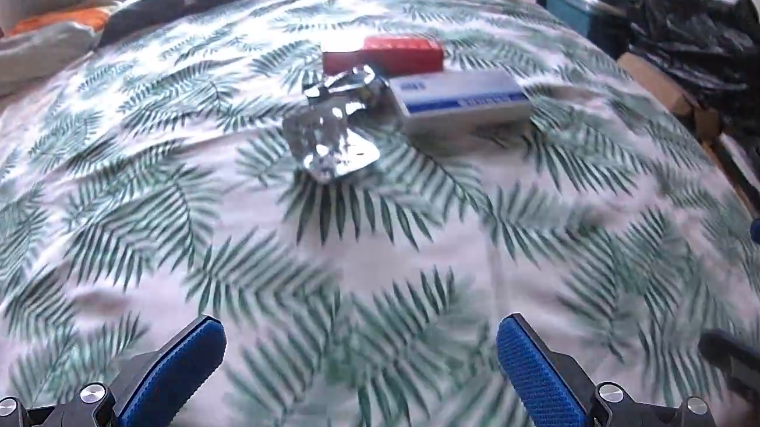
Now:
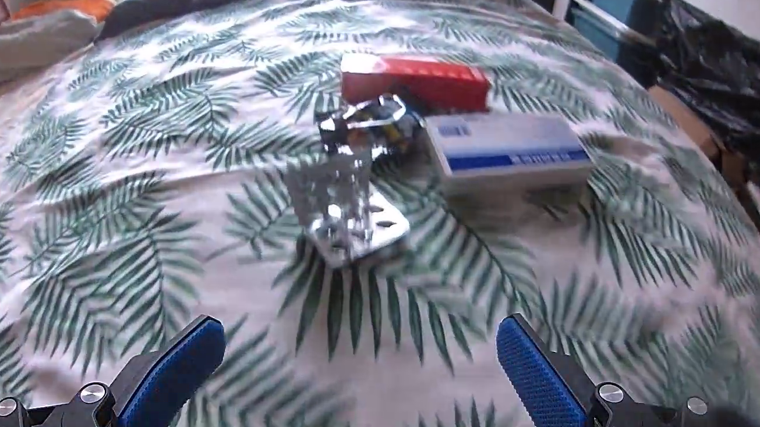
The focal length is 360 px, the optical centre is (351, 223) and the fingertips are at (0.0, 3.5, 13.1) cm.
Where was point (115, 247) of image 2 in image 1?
[146, 196]
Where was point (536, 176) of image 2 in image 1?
[481, 114]
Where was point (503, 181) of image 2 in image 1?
[453, 119]
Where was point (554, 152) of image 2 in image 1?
[496, 96]
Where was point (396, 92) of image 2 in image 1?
[367, 64]
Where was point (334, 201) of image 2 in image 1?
[321, 142]
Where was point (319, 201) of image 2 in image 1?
[309, 143]
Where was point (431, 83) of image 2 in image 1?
[396, 54]
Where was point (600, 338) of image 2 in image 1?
[542, 227]
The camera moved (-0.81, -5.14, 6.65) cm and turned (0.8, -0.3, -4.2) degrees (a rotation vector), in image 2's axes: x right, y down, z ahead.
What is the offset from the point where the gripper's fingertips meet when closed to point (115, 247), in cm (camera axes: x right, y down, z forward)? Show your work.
In image 1: (146, 196)
Lens distortion: too large to triangulate
Depth: about 22.1 cm
Right of the camera: about -17.3 cm
Down from the camera: about 1.8 cm
From the fingertips = (right, down, depth) - fingertips = (-17.3, 1.8, 22.1) - (0.0, 3.5, 13.1) = (-17.3, -1.7, 9.0) cm
Between the fingers? no
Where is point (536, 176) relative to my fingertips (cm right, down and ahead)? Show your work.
In image 1: (481, 114)
Lens distortion: too large to triangulate
Depth: about 23.7 cm
Right of the camera: about 13.5 cm
Down from the camera: about -3.4 cm
From the fingertips = (right, down, depth) - fingertips = (13.5, -3.4, 23.7) - (0.0, 3.5, 13.1) = (13.5, -6.9, 10.6) cm
Between the fingers? no
